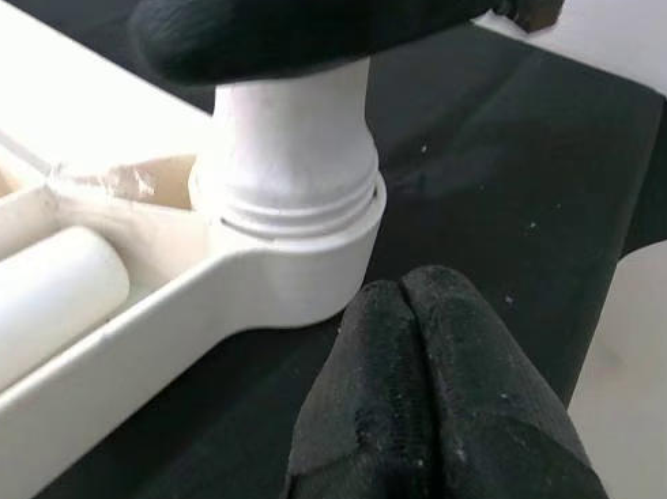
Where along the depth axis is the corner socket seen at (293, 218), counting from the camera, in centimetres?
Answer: Looks like 16.2 centimetres.
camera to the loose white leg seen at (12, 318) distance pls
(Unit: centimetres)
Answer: I'd estimate 14.9 centimetres.
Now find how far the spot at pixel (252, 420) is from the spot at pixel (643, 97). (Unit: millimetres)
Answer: roughly 327 millimetres
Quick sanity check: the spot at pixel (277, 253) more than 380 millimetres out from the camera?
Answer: no
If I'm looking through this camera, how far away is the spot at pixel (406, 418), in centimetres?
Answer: Close to 6.3 centimetres.
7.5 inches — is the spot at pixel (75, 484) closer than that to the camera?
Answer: yes
